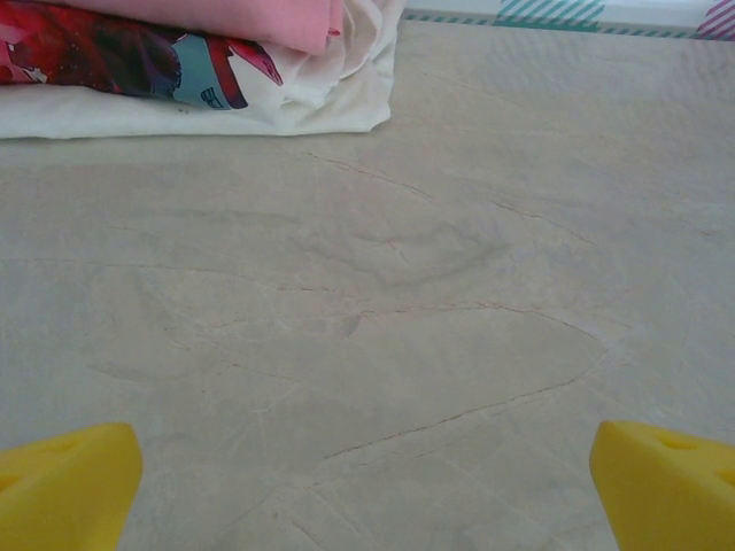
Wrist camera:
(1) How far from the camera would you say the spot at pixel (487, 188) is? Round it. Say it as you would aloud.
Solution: nine inches
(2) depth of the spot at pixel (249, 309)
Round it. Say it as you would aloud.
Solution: seven inches
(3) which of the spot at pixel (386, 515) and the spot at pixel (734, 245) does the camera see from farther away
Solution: the spot at pixel (734, 245)
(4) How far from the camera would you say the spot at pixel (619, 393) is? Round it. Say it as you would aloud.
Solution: seven inches
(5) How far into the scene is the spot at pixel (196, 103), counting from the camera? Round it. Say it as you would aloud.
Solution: nine inches
